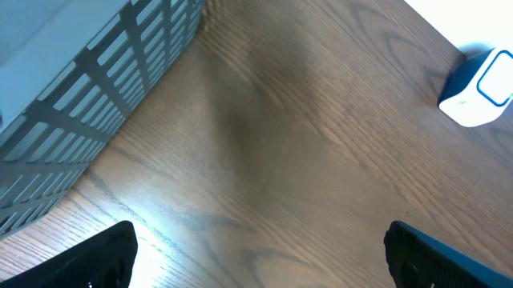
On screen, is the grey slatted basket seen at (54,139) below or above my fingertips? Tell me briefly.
The grey slatted basket seen at (54,139) appears above the fingertips in the image.
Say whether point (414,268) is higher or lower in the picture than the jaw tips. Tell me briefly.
Point (414,268) is lower in the picture.
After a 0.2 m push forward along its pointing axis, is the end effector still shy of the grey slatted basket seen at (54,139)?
no
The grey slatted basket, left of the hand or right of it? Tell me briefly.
From what I can see, left.
